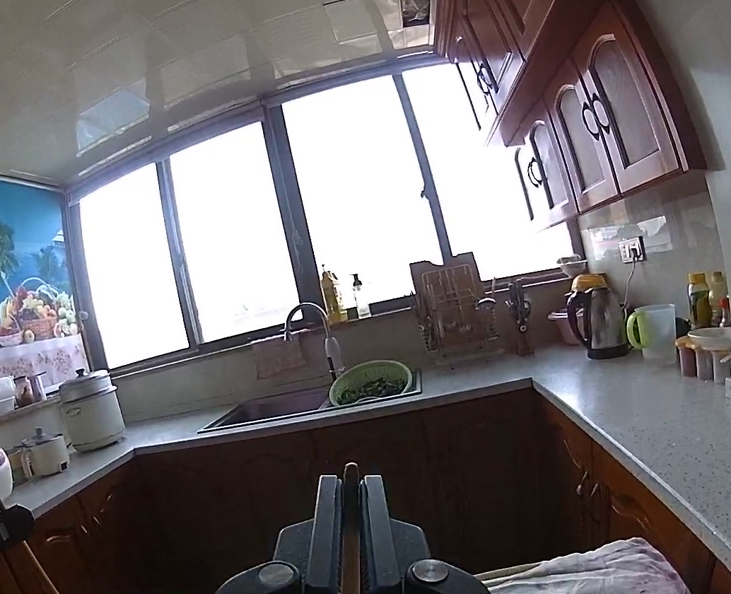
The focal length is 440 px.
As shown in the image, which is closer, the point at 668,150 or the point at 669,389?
the point at 668,150

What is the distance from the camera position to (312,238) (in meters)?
2.109

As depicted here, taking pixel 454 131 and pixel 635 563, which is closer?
pixel 635 563

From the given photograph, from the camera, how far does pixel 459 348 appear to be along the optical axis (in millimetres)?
1651

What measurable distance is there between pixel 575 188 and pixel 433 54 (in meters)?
1.207

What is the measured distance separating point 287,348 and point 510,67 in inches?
56.64

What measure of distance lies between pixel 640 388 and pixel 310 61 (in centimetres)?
190.6

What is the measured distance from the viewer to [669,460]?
51.4 cm

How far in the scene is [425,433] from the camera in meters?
1.278

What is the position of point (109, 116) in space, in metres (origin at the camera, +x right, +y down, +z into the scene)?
(-1.210, -0.946, 1.740)

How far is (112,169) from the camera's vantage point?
2.190 metres

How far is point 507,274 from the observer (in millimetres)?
1963

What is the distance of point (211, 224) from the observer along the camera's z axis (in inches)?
85.78

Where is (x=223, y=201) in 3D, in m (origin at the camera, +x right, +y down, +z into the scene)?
(-0.733, -0.519, 2.172)

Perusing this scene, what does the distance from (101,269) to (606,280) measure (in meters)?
2.644

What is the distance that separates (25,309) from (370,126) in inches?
77.65

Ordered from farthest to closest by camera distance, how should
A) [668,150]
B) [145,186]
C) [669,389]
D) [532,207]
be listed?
[145,186]
[532,207]
[669,389]
[668,150]

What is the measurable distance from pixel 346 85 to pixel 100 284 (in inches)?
69.54

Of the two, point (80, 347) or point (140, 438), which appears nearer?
point (140, 438)

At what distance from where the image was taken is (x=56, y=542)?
2.905 ft

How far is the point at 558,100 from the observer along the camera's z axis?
1.173 meters

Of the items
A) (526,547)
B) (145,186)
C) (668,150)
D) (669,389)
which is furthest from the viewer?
(145,186)

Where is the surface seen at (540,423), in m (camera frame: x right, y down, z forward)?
(0.530, 0.362, 1.194)
